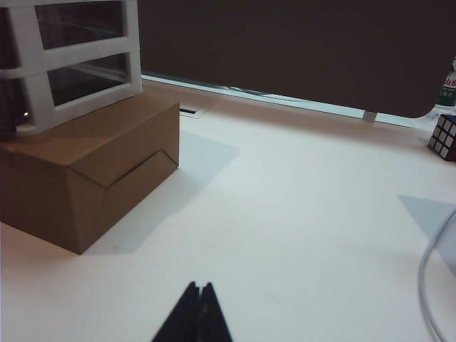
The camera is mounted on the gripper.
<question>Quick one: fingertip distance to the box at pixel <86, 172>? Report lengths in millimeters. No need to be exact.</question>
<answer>Roughly 199 millimetres.</answer>
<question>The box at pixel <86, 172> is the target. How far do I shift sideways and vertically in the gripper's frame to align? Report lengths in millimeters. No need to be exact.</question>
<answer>Left by 111 millimetres and down by 56 millimetres.</answer>
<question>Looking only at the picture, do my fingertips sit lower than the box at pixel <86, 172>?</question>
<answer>Yes.</answer>
